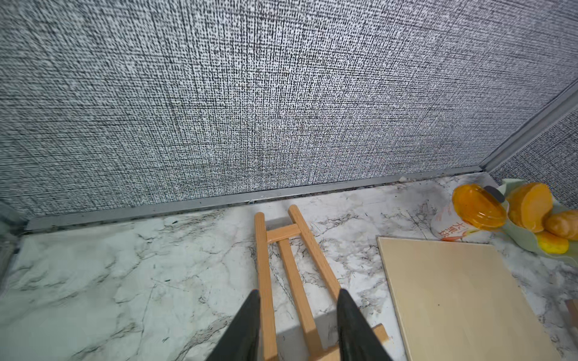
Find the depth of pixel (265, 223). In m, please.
Roughly 0.391 m.
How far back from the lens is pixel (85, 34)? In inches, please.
Depth: 7.9 in.
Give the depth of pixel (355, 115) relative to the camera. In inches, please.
It's roughly 14.9 in from the lens.
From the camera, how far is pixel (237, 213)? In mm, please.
It's roughly 392 mm from the lens.
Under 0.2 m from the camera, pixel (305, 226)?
no
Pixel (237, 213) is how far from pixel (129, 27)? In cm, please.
That's roughly 28.2 cm.
